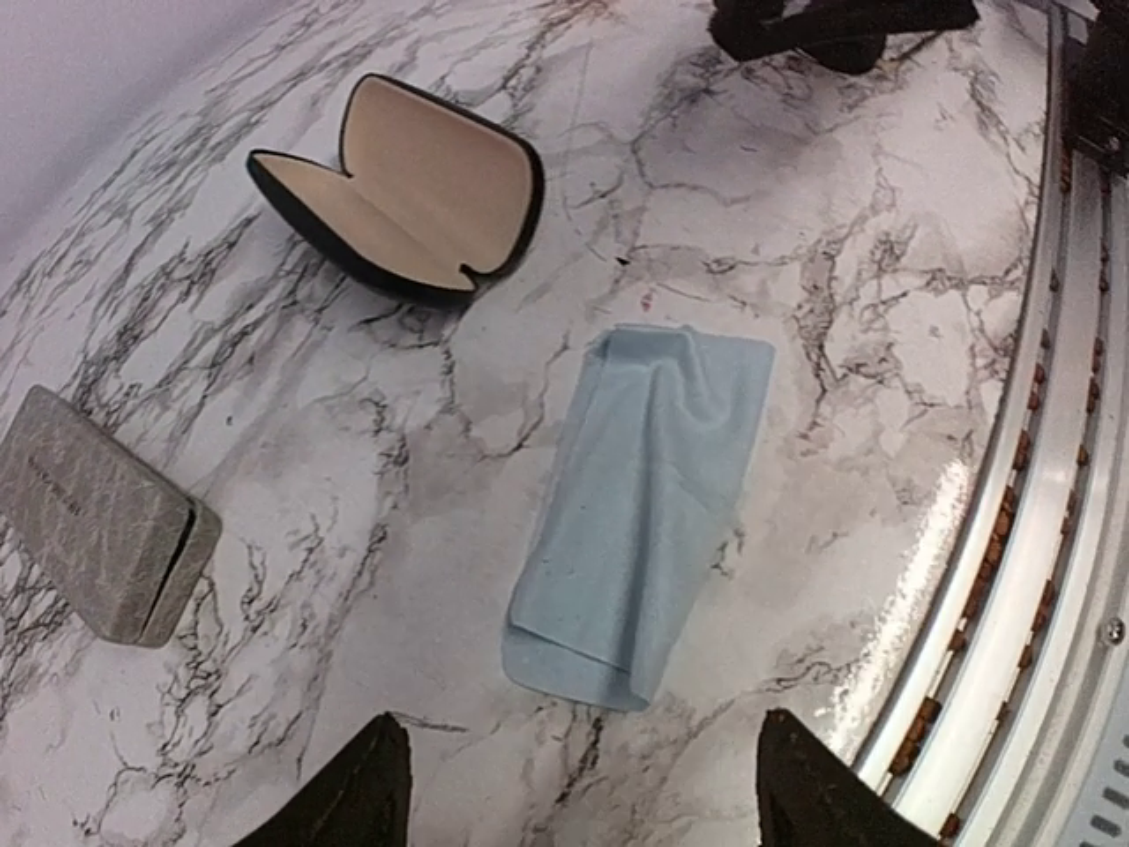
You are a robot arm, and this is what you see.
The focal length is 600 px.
Would you say the marble or the light blue cloth is farther from the camera? Answer: the marble
What's the grasp width for the light blue cloth? Roughly is fine. Answer: 6 centimeters
The grey rectangular case at [124, 542] to the marble at [782, 202], how far? Roughly is fine. Answer: 31 centimeters
